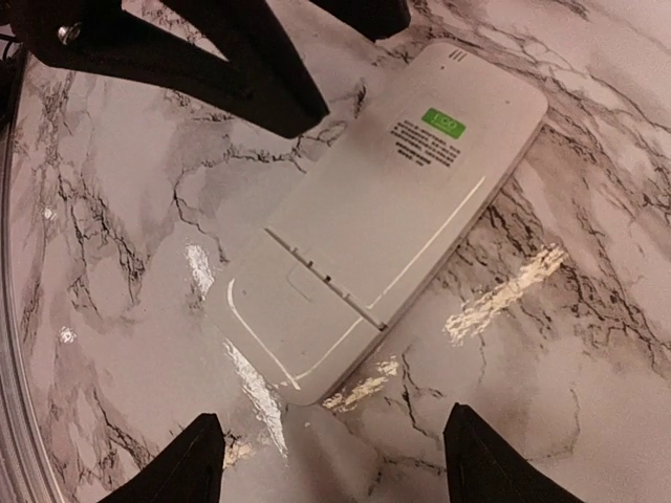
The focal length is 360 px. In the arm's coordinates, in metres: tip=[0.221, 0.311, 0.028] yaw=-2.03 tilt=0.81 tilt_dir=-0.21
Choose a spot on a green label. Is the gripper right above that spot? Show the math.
Green label: at (441, 121)
Going straight down, the gripper lands at: (349, 419)
Gap right in the picture ≈ 0.039 m
Gap up in the picture ≈ 0.096 m
Picture right, in the arm's axes = (cos(yaw), sin(yaw)) = (cos(-2.03), sin(-2.03)) = (-0.443, -0.896)
Picture up, in the arm's axes = (-sin(yaw), cos(yaw)) = (0.896, -0.443)
Move = gap right × picture right + gap up × picture up = 0.039 × (-0.443, -0.896) + 0.096 × (0.896, -0.443) = (0.069, -0.077) m
Goal = tip + move = (0.221, 0.311) + (0.069, -0.077) = (0.290, 0.234) m
Length of the move = √(0.069² + (-0.077)²) = 0.103 m
Lined up (within 0.02 m)? 0.103 ≥ 0.02, so no
